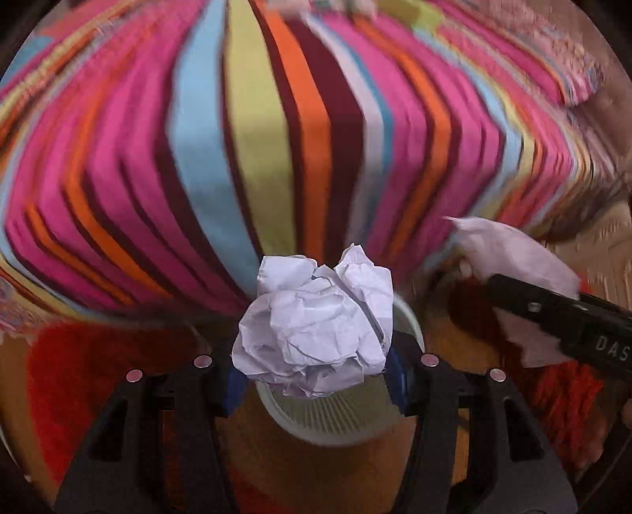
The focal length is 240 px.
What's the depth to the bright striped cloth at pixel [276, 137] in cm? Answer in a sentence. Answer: In this image, the depth of the bright striped cloth at pixel [276, 137] is roughly 12.7 centimeters.
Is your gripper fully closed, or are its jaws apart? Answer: Jaws apart, around an object
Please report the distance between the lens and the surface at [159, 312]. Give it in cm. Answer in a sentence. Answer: The range from the camera to the surface at [159, 312] is 29.9 centimeters.
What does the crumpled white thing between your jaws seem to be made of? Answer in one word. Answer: Paper
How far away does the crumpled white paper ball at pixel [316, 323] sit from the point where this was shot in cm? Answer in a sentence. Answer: The depth of the crumpled white paper ball at pixel [316, 323] is 7.1 centimeters.
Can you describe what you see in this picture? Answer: My gripper is holding a crumpled white paper ball above a pale bin, with a bright striped cloth behind it and part of another black device holding something white on the right.
